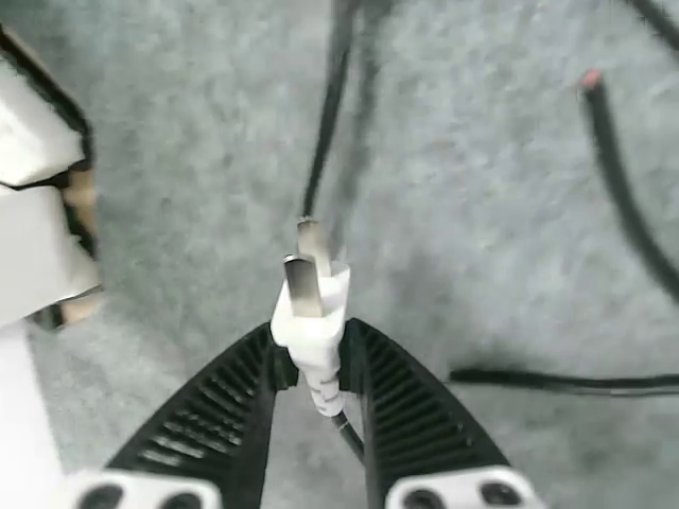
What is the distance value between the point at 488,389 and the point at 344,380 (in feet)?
0.16

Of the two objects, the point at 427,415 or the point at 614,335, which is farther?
the point at 614,335

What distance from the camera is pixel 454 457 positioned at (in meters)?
0.08

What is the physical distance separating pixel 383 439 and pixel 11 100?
174 mm

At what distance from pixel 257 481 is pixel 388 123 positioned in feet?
0.29

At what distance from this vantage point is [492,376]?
134 millimetres

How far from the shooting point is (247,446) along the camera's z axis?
3.33 inches

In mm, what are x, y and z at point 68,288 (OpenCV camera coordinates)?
(-108, 13, 184)

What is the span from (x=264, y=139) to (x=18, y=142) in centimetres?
9.3

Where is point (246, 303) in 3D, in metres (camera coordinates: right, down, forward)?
(-0.037, 0.017, 0.171)

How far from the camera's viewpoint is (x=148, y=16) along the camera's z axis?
143 mm

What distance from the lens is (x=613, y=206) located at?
10.6cm

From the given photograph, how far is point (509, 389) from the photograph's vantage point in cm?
13.7

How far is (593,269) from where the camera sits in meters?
0.11

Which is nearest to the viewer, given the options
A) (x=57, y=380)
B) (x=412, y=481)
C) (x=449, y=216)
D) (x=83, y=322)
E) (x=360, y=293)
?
(x=412, y=481)

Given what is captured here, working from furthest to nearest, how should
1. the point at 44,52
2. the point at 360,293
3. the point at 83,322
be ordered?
the point at 83,322 → the point at 44,52 → the point at 360,293

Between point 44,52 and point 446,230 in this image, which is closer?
point 446,230

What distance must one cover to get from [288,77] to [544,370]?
105mm

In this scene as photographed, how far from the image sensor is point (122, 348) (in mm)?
219

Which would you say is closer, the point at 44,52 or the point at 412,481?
the point at 412,481

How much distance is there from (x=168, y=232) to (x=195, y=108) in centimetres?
4.9

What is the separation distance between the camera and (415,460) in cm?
8.2

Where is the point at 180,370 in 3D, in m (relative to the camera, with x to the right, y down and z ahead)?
(-0.072, 0.050, 0.205)
